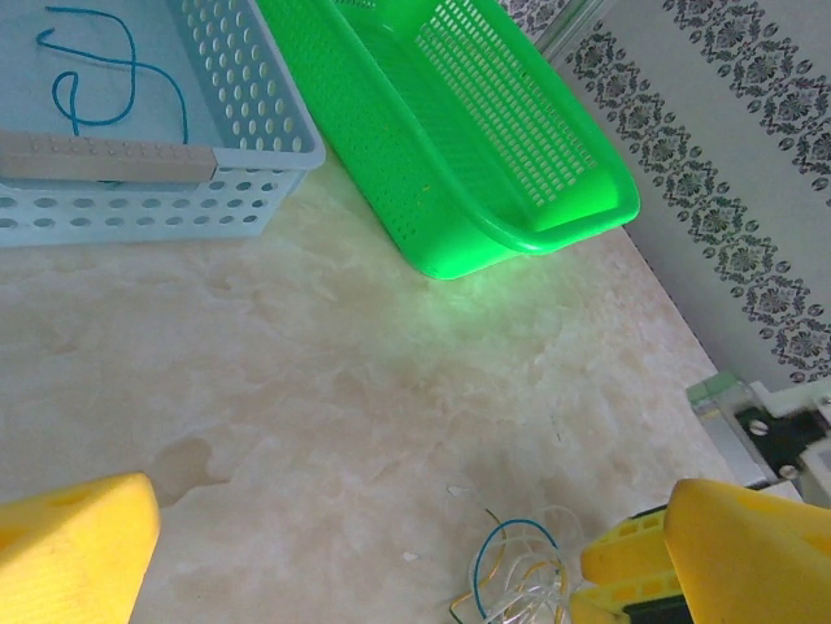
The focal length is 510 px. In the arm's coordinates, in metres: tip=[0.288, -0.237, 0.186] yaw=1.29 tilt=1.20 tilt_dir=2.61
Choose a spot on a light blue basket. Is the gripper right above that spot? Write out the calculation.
Light blue basket: at (252, 129)
Spot straight below the gripper: (180, 618)
Error right in the image ≈ -0.040 m (as if seen from straight overhead; perspective puts the point's pixel right of the landing spot)
Error up in the image ≈ 0.261 m
Image right, in the arm's axes = (cos(yaw), sin(yaw)) = (cos(1.29), sin(1.29)) = (0.277, 0.961)
Image up, in the arm's axes = (-sin(yaw), cos(yaw)) = (-0.961, 0.277)
Move = error right × image right + error up × image up = -0.040 × (0.277, 0.961) + 0.261 × (-0.961, 0.277) = (-0.262, 0.034) m
New position = tip + move = (0.288, -0.237) + (-0.262, 0.034) = (0.026, -0.203) m
Distance to move = √((-0.262)² + 0.034²) = 0.264 m
Lined up (within 0.02 m)? 0.264 ≥ 0.02, so no
